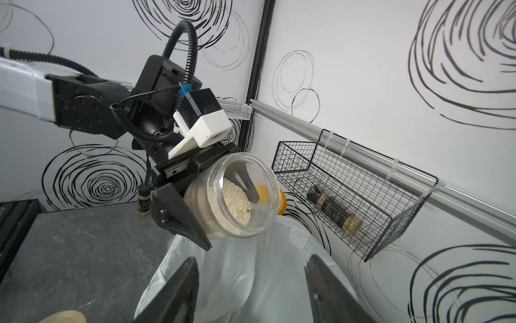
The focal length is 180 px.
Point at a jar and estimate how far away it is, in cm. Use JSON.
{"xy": [201, 191], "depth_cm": 19.1}
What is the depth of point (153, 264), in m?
0.511
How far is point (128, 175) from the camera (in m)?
0.712
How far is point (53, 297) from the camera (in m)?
0.397
